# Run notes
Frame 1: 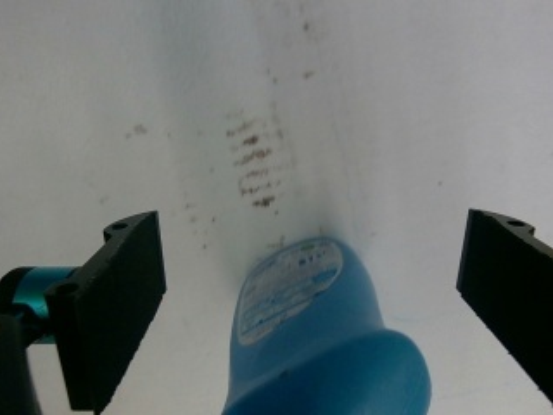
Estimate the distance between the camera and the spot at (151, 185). Approximately 276 millimeters.
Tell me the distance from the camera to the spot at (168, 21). Approximately 257 millimeters.
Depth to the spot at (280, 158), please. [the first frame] Approximately 273 millimeters.
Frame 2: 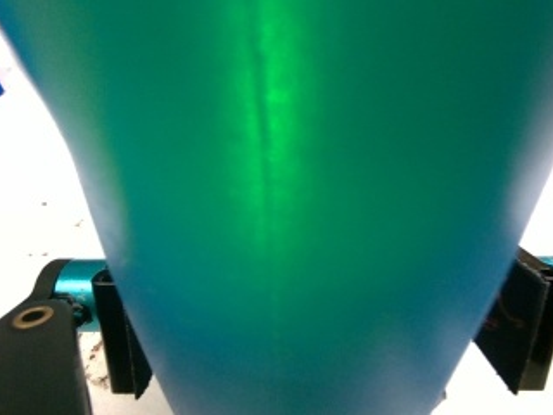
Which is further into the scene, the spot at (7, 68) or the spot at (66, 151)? The spot at (7, 68).
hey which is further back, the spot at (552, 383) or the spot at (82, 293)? The spot at (552, 383).
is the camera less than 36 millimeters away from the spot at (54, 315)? No.
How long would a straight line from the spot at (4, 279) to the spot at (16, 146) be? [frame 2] Approximately 125 millimeters.
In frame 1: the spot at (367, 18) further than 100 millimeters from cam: Yes.
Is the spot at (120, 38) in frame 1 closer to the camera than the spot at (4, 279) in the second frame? No.
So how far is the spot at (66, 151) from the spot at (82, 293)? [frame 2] Approximately 219 millimeters.
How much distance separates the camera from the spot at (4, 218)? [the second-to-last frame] Approximately 280 millimeters.
